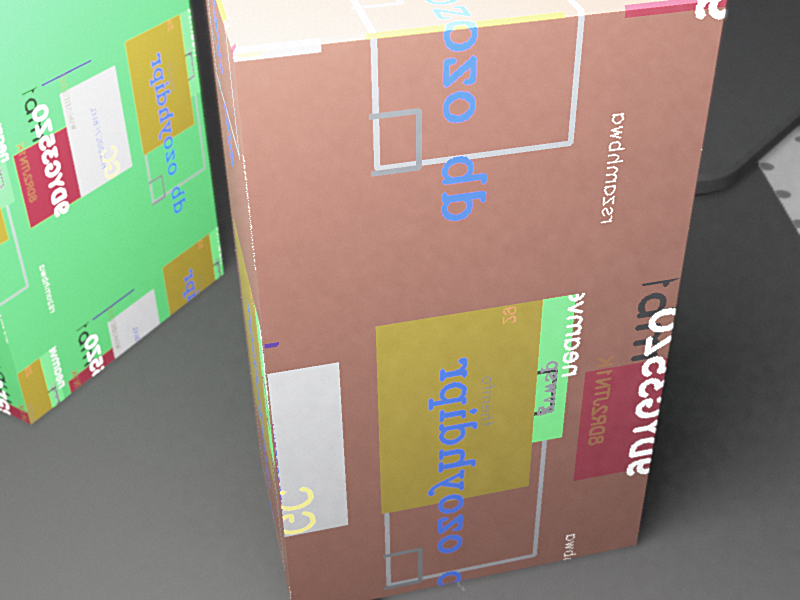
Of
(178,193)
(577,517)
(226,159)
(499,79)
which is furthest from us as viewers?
(178,193)

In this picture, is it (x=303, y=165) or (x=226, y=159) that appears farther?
(x=226, y=159)

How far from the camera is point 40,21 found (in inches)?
12.08

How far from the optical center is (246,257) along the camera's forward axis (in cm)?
25.3

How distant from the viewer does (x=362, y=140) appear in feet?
0.708

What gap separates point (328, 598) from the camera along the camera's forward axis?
0.955 ft

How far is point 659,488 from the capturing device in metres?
0.328

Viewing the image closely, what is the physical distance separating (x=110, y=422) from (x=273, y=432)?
0.119 metres

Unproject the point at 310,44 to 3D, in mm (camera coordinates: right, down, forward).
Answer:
(-16, -46, 202)

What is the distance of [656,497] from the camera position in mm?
325

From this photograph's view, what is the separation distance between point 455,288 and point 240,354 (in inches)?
6.11

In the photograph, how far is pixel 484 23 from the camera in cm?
20.8

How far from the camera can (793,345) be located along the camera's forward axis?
1.251 feet

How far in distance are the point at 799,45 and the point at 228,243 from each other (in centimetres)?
31.1

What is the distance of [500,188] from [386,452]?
7.3 centimetres

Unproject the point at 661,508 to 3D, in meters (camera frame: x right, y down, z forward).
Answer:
(0.075, 0.060, 0.322)

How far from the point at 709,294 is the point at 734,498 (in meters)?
0.102

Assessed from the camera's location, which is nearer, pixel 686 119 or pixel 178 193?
pixel 686 119

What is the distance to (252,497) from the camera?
327 mm

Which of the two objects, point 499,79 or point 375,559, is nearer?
point 499,79

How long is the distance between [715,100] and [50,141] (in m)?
0.311

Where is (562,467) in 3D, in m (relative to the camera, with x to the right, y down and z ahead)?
(0.041, 0.043, 0.284)

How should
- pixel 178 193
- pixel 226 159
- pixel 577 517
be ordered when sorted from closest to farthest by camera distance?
pixel 226 159 → pixel 577 517 → pixel 178 193
